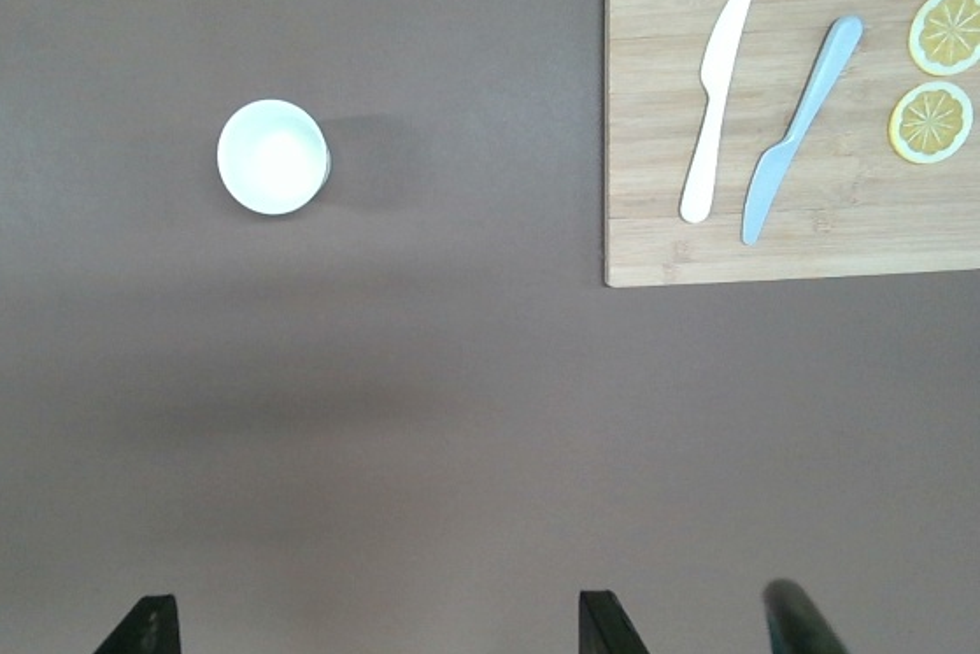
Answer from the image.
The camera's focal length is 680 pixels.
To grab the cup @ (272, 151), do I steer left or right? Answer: left
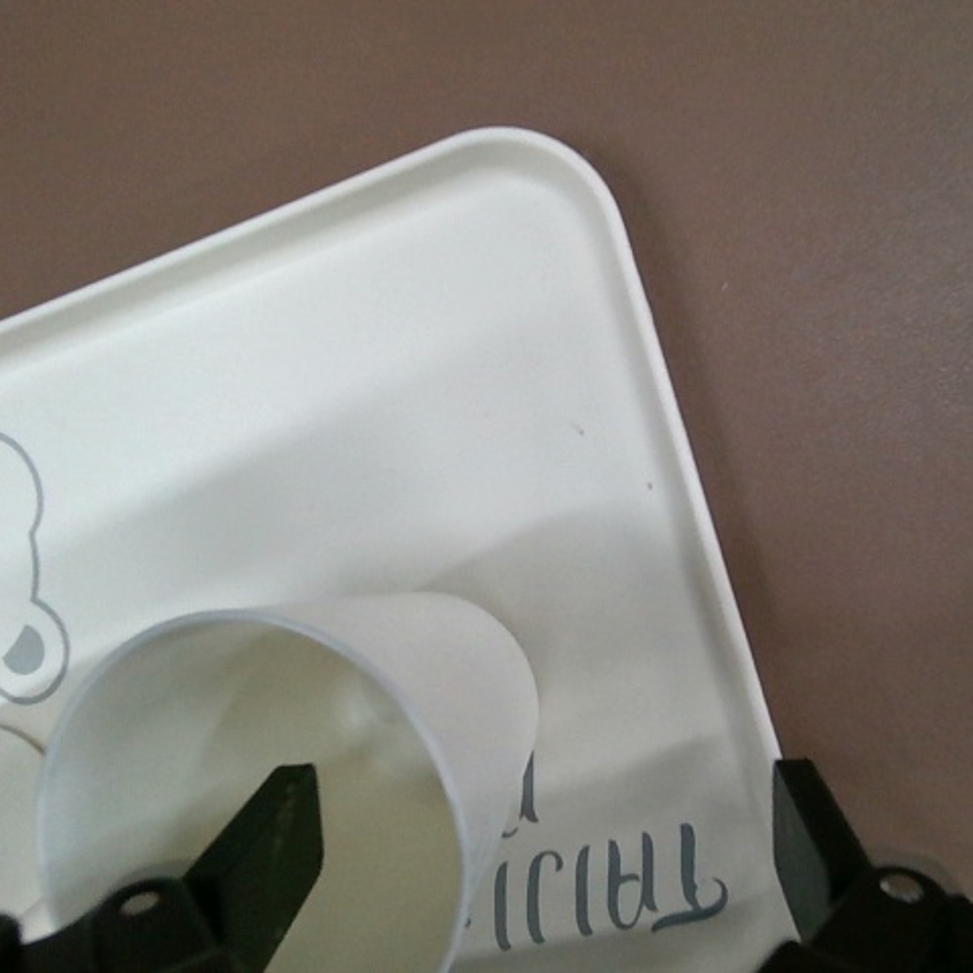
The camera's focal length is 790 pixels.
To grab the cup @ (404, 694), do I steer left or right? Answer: left
